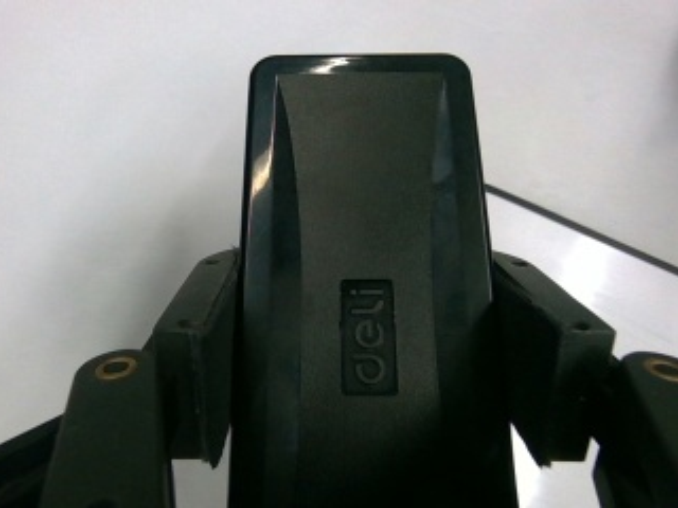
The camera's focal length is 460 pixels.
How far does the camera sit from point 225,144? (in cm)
~19 centimeters

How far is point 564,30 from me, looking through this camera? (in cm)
~23 centimeters

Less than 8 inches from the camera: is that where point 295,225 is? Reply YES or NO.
YES

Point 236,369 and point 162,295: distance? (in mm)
~106 millimeters

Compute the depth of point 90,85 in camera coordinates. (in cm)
~20 centimeters

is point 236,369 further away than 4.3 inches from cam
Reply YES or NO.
NO

